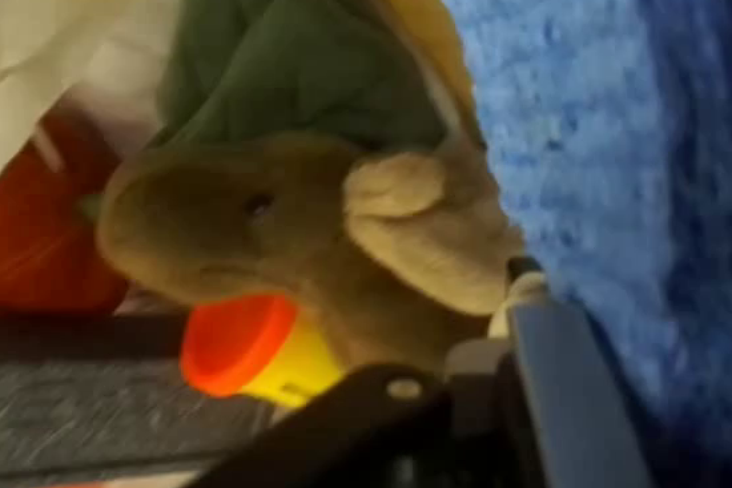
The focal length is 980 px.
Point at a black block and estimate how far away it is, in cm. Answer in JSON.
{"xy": [59, 411], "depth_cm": 29.5}
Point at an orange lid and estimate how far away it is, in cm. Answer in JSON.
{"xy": [246, 350], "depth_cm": 27.7}
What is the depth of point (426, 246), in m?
0.22
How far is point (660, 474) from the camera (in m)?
0.10
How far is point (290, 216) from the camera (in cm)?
23.9
